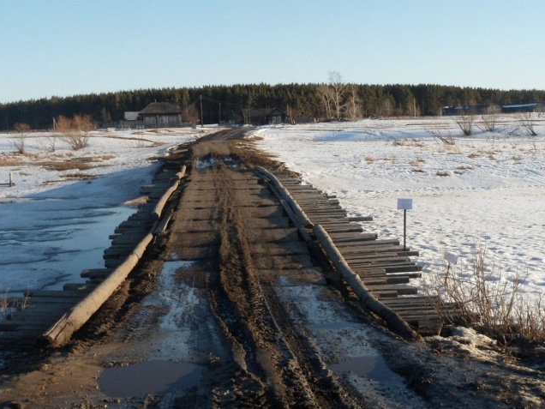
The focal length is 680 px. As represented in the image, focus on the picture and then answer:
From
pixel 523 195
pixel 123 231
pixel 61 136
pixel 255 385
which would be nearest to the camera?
pixel 255 385

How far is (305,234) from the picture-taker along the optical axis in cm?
1057

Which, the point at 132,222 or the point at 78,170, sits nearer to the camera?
the point at 132,222

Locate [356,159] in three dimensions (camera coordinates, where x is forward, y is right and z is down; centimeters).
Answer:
(3055, 374, -199)

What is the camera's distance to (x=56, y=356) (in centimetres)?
550

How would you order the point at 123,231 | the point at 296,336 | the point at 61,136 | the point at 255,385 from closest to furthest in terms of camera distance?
the point at 255,385 → the point at 296,336 → the point at 123,231 → the point at 61,136

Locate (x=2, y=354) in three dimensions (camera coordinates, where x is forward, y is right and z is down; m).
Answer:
(5.69, -2.27, 1.26)

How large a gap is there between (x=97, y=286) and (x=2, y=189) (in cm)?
1981

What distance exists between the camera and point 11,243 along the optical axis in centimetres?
1398

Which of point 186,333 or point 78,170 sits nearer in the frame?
point 186,333

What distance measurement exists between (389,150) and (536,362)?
31874mm

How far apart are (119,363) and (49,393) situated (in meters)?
0.74

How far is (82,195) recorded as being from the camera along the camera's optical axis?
22.6 meters

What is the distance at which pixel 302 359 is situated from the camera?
5419mm

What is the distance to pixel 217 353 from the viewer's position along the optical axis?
562 cm

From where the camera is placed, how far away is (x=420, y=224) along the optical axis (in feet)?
48.5

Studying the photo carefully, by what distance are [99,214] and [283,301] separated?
12.2 meters

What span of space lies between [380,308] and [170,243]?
4.51 meters

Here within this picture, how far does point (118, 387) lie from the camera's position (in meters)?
4.95

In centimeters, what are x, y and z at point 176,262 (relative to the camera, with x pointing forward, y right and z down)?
(921, -129, 79)

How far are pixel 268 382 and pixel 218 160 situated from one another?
22255mm

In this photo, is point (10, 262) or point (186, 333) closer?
point (186, 333)

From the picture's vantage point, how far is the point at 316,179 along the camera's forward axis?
23982mm
